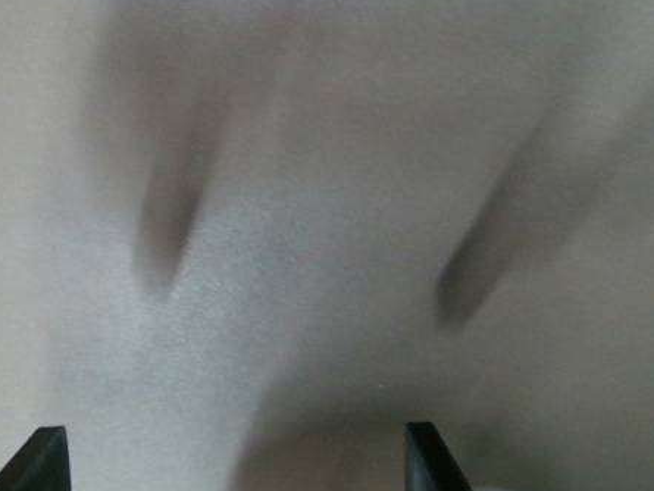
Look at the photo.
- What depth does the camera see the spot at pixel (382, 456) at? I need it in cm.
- around 20.4 cm
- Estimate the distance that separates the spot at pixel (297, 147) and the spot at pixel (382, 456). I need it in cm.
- around 11.6 cm
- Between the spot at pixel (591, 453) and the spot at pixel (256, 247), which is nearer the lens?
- the spot at pixel (256, 247)
